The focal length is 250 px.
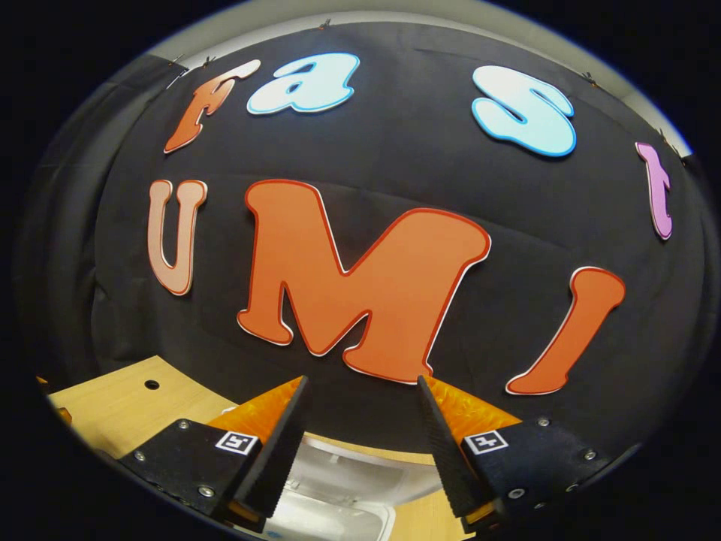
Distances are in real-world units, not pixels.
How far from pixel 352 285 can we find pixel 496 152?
26.8 centimetres

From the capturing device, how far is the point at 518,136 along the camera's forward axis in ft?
0.724

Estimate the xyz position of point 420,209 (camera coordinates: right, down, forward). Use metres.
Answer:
(0.070, -0.081, 0.264)

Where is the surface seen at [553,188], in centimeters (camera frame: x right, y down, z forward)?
(25.5, -12.6, 22.3)

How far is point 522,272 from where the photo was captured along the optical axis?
0.256 m

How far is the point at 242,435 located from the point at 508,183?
347 millimetres

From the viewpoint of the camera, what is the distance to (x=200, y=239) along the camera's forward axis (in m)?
0.350

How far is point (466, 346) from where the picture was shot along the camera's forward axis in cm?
29.3

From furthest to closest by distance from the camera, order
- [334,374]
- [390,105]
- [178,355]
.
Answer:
[178,355] → [334,374] → [390,105]

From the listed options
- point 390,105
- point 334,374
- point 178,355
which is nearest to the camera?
point 390,105

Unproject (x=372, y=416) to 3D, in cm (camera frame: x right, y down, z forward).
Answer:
(2.2, 29.5, 35.5)

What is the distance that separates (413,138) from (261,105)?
266mm

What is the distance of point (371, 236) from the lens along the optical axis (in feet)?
0.925

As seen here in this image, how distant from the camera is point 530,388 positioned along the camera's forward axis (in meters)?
0.286

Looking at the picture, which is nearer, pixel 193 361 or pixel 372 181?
pixel 372 181

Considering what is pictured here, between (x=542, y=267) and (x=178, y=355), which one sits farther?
(x=178, y=355)

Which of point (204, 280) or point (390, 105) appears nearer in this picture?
point (390, 105)

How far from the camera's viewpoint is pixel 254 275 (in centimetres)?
32.9

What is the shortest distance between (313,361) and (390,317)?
0.512ft

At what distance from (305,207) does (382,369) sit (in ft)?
0.887

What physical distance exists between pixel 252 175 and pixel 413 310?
1.023ft

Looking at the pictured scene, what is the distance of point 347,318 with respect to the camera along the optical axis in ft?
0.996

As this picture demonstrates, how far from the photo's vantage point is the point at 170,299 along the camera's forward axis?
424 mm
